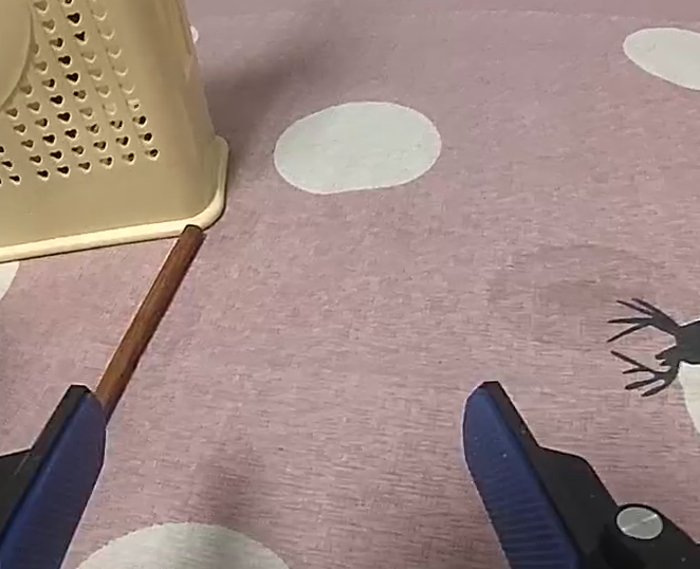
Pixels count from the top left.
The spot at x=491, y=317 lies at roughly two hundred two millimetres from the camera.
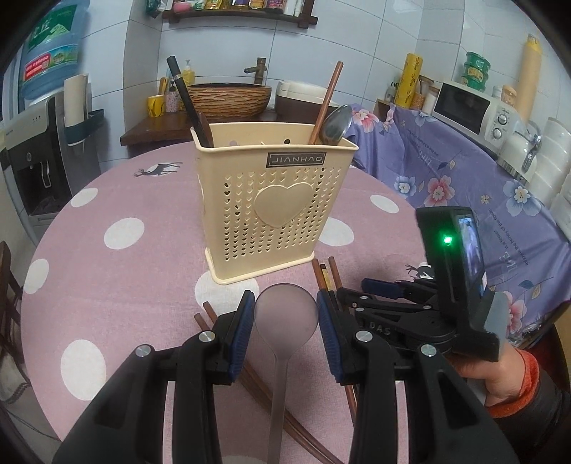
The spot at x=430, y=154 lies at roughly seven hundred sixty-eight millimetres from the camera.
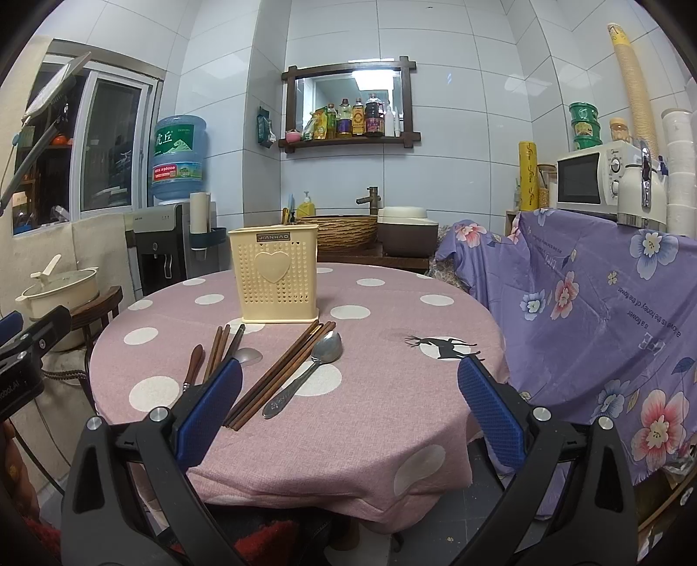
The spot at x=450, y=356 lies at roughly three hundred twenty-one millimetres from the camera.
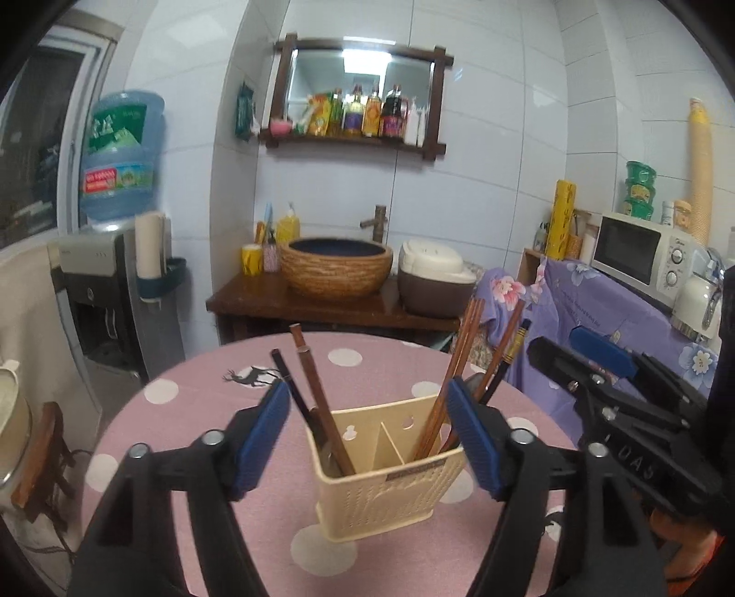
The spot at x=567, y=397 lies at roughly seven hundred forty-two millimetres from the camera.
